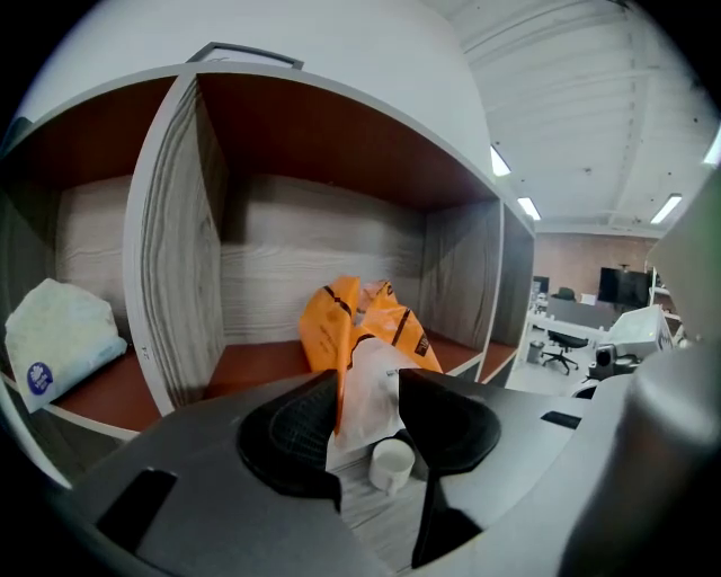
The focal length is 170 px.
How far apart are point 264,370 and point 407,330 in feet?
0.449

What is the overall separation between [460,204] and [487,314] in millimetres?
159

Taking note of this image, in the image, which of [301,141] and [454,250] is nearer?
[301,141]

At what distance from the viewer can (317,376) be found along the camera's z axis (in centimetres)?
8.7

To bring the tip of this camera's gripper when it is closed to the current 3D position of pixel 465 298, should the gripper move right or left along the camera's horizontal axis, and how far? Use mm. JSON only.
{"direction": "right", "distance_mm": 136}

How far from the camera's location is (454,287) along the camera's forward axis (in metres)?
0.238

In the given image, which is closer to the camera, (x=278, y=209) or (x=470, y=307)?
(x=278, y=209)

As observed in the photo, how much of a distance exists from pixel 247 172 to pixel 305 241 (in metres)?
0.108

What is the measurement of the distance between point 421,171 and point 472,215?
0.359 feet

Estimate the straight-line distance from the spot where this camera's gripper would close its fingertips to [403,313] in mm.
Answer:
59

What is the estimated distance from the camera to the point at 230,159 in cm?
11.8

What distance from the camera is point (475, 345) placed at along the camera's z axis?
205mm

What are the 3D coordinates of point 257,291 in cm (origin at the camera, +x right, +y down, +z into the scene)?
(-12.3, 0.3, 17.7)

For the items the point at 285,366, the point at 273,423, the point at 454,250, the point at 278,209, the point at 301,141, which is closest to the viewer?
the point at 273,423

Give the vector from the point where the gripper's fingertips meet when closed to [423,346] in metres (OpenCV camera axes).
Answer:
(0.043, -0.003, 0.029)

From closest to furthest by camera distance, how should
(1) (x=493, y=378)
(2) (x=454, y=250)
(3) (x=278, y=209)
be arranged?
1. (3) (x=278, y=209)
2. (2) (x=454, y=250)
3. (1) (x=493, y=378)

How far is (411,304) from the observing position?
29.4 cm

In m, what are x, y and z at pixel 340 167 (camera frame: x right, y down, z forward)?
(-0.025, -0.127, 0.156)

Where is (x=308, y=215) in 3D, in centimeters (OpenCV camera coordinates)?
(-6.9, -8.9, 19.3)

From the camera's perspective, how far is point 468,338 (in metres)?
0.216

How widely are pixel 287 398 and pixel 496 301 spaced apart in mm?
242

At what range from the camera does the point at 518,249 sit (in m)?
0.324

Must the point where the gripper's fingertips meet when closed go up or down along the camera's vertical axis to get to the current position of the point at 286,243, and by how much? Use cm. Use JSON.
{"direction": "up", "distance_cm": 10.6}

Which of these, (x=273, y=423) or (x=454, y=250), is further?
(x=454, y=250)

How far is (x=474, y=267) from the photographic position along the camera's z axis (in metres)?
0.209

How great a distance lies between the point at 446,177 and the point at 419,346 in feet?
0.569

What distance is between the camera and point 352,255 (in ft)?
0.748
